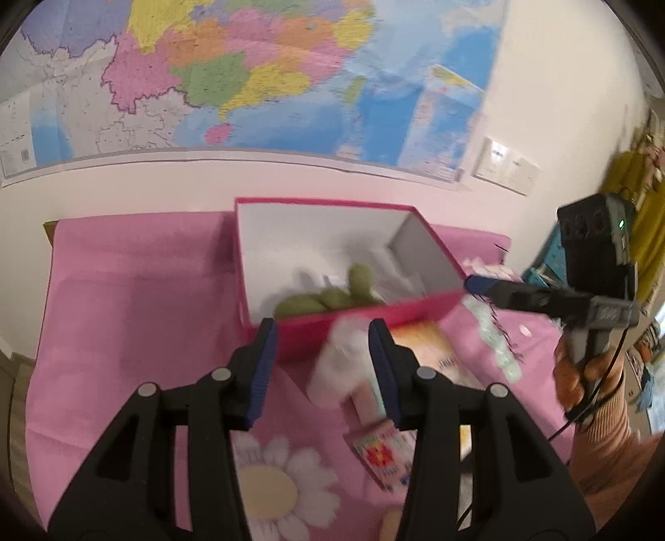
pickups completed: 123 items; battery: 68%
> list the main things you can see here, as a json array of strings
["wall map", "open box", "green items", "tablecloth", "light switches", "packets", "hand", "black gripper"]
> Looking at this photo, what's the depth of the pink box seen at (299,337)? (in mm)
224
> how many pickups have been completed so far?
123 items have been picked up so far.
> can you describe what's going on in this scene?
a table with a pink flower-print cover stands against a white wall with a colorful map on it. an open box with some green items inside sits on the table, with a few packets in front of it. on the right, a person's hand is holding a black handheld gripper device.
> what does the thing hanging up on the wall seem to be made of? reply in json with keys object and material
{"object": "map", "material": "paper"}
